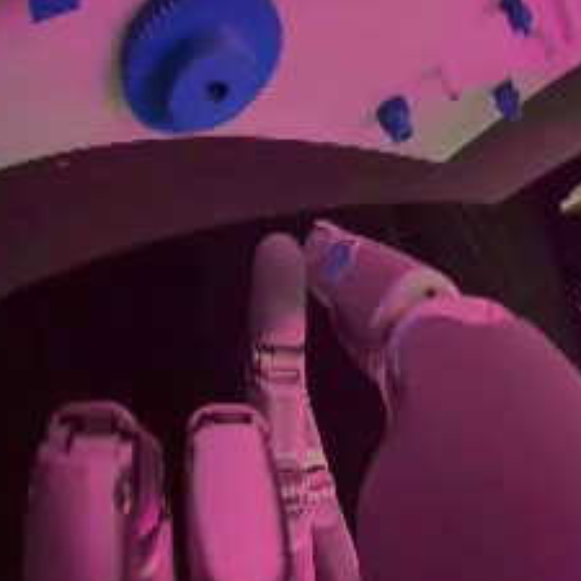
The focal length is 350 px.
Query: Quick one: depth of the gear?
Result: 4.5 in
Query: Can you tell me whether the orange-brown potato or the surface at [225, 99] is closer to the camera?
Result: I can't find the orange-brown potato in this picture.
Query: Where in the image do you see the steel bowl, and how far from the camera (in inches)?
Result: I can't see the steel bowl here.
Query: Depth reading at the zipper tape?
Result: The camera can't see the zipper tape from here.
